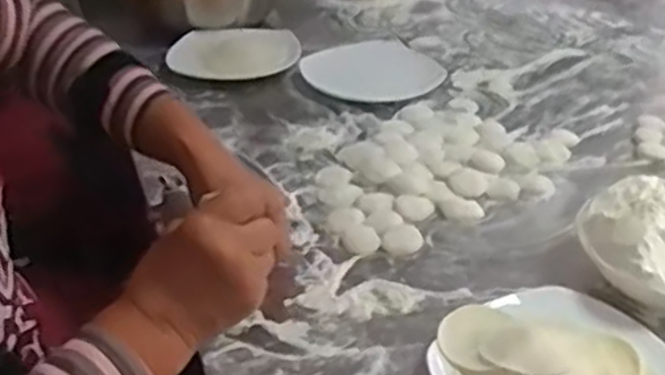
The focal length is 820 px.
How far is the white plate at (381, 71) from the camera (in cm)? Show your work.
Edges: (299, 71), (447, 71)
True span ≈ 20.3 cm
Apparent span = 447 - 299 = 148 px
Distance from the camera = focal length * true span / apparent span = 820 * 20.3 / 148 = 112.5 cm
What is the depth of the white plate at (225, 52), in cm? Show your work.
Edges: (165, 59), (301, 52)
True span ≈ 19.0 cm
Apparent span = sqrt((301 - 165)^2 + (59 - 52)^2) = 136 px
Distance from the camera = focal length * true span / apparent span = 820 * 19.0 / 136 = 114.6 cm
